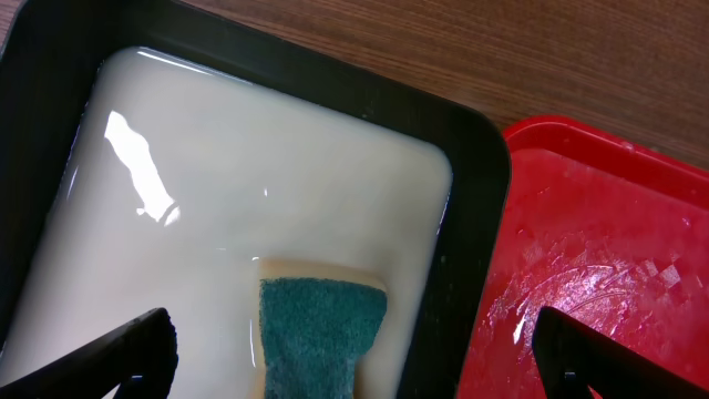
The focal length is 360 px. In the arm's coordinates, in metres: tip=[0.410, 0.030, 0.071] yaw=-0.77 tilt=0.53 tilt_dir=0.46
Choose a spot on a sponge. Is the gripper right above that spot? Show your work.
Sponge: pixel (321, 299)
Going straight down, the gripper lands at: (328, 289)
Error right in the image ≈ -0.004 m
Error up in the image ≈ -0.003 m
Image right, in the arm's axes = (cos(yaw), sin(yaw)) = (cos(-0.77), sin(-0.77)) = (0.718, -0.696)
Image up, in the arm's axes = (-sin(yaw), cos(yaw)) = (0.696, 0.718)
Move = error right × image right + error up × image up = -0.004 × (0.718, -0.696) + (-0.003) × (0.696, 0.718) = (-0.005, 0.001) m
Goal = tip + move = (0.410, 0.030) + (-0.005, 0.001) = (0.405, 0.031) m
Distance to move = √((-0.005)² + 0.001²) = 0.005 m
Lined up (within 0.02 m)? 0.005 < 0.02, so yes
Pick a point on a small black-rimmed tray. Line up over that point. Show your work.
Small black-rimmed tray: pixel (68, 33)
Going straight down, the gripper lands at: (328, 289)
Error right in the image ≈ -0.099 m
Error up in the image ≈ 0.096 m
Image right, in the arm's axes = (cos(yaw), sin(yaw)) = (cos(-0.77), sin(-0.77)) = (0.718, -0.696)
Image up, in the arm's axes = (-sin(yaw), cos(yaw)) = (0.696, 0.718)
Move = error right × image right + error up × image up = -0.099 × (0.718, -0.696) + 0.096 × (0.696, 0.718) = (-0.004, 0.138) m
Goal = tip + move = (0.410, 0.030) + (-0.004, 0.138) = (0.406, 0.168) m
Distance to move = √((-0.004)² + 0.138²) = 0.138 m
Lined up to begin with (within 0.02 m)? 0.138 ≥ 0.02, so no
